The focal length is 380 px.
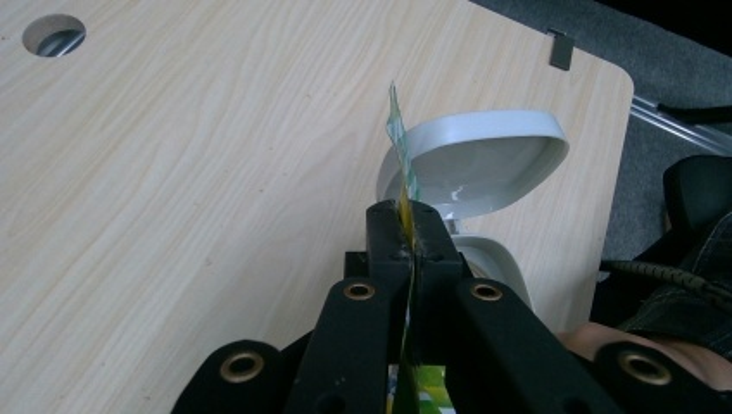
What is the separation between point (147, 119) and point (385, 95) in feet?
0.679

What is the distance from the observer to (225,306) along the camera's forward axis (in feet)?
0.878

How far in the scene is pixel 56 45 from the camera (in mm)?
334

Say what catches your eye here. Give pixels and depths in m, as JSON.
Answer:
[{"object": "white bowl", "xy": [470, 164], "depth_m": 0.164}]

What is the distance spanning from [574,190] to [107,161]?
39.6 centimetres

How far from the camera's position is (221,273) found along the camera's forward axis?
0.903ft

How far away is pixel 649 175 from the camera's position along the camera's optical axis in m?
1.156

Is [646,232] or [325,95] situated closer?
[325,95]

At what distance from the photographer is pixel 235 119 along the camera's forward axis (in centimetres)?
32.2

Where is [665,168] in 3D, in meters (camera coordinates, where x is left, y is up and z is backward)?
(-0.946, 0.123, -1.174)

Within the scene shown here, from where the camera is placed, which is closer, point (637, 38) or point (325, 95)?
point (325, 95)

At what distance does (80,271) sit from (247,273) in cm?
11.6

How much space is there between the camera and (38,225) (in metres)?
0.272

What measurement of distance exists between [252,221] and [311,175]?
0.061 m

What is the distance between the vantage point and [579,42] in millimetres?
1314

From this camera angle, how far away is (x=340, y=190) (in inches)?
12.21

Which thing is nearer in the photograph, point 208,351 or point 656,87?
point 208,351

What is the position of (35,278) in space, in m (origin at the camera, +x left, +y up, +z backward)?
(0.231, -0.050, -0.259)
